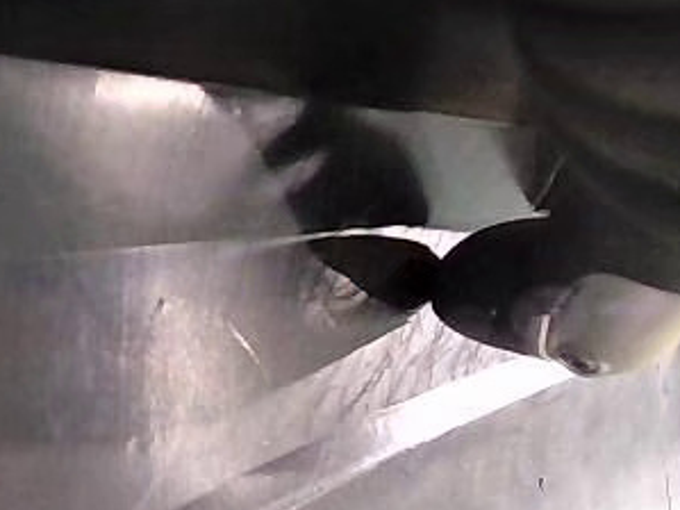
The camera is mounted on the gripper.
How far is it from the surface at x=269, y=73 over to the surface at x=303, y=290?
My estimate is 1.1 in.
What's the range from the camera to the surface at x=92, y=306?
It's about 2.9 in away.
From the camera, how far is the surface at x=133, y=290?
Depth: 3.0 in.
Determine the distance from the surface at x=405, y=165 to the surface at x=430, y=71.
Just about 0.6 in.
What's the depth to the surface at x=269, y=73?
Roughly 2.9 in from the viewpoint.
So how far is the surface at x=526, y=169 from the surface at x=133, y=290?
Approximately 2.3 in.
How far back from the lens is the surface at x=526, y=169?
It's 4.1 in away.
is the camera less than 5 in away from the surface at x=405, y=165
(yes/no)
yes
